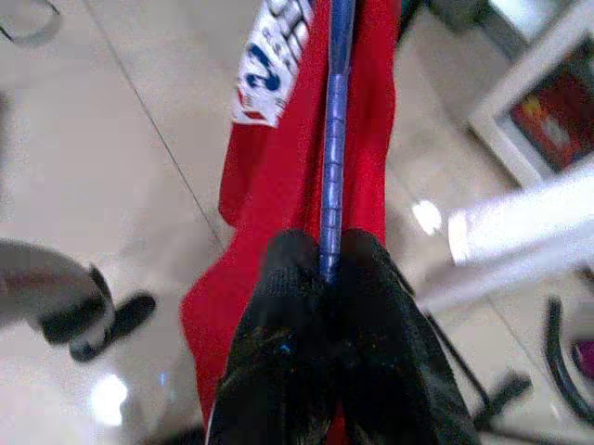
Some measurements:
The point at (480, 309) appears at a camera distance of 94cm.
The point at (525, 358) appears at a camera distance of 91cm.
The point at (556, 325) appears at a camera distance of 94cm.
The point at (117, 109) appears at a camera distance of 96cm.
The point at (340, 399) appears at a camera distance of 7cm.
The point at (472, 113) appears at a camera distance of 112cm.
